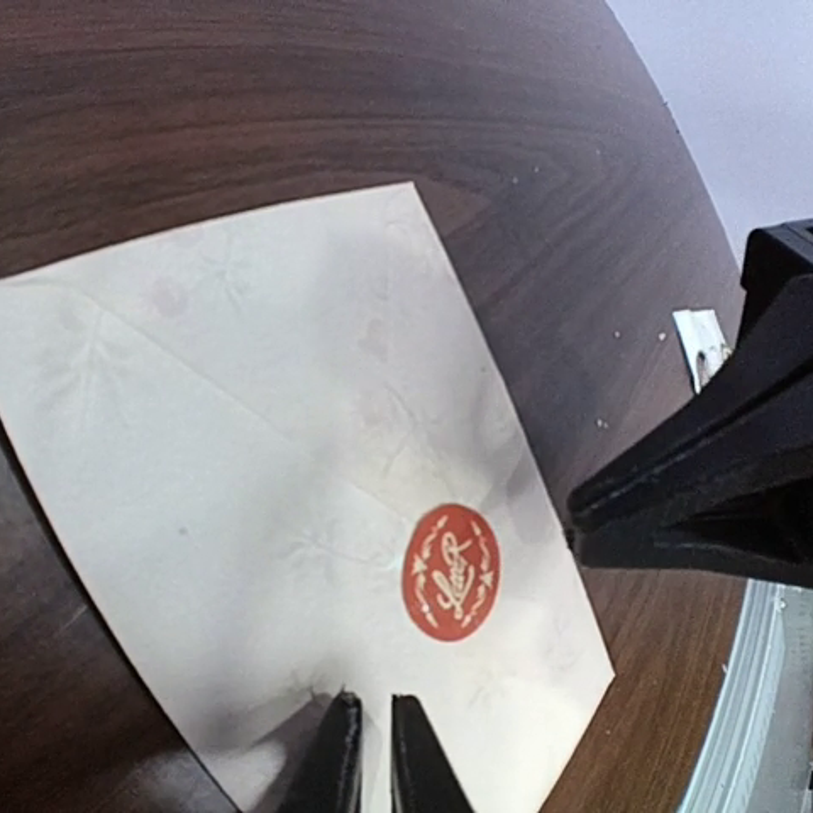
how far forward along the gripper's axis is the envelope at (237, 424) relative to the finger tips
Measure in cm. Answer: 2.3 cm
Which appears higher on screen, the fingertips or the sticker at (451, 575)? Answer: the sticker at (451, 575)
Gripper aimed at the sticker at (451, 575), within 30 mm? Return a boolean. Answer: true
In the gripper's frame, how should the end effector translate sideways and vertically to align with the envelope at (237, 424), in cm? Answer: 2.4 cm left; 4.8 cm up
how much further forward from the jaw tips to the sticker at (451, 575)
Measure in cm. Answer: 3.4 cm
